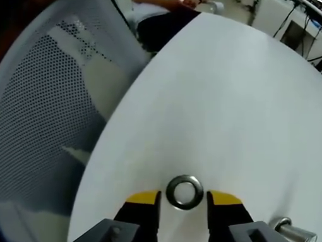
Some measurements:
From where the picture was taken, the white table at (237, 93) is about 144 millimeters away.
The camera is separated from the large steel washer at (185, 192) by 112 millimeters.
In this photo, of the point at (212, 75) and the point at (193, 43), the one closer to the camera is the point at (212, 75).
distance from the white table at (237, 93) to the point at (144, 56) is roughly 140 millimeters
